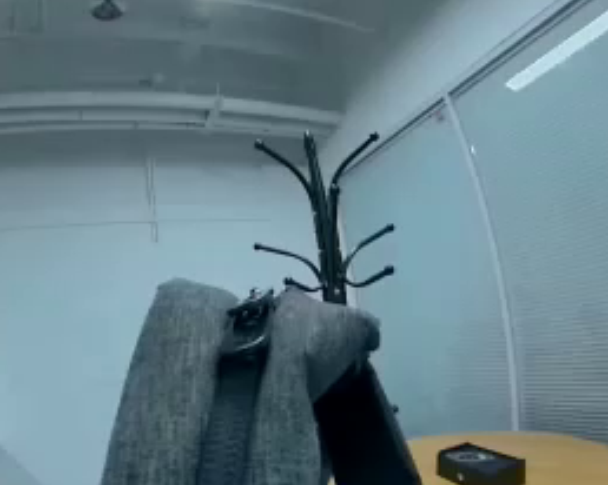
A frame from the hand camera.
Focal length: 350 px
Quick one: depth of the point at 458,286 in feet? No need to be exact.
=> 6
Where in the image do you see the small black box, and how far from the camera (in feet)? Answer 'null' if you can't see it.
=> 479,469, 3 feet
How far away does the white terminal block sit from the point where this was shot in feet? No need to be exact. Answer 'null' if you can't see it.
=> null
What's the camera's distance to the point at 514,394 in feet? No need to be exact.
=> 5
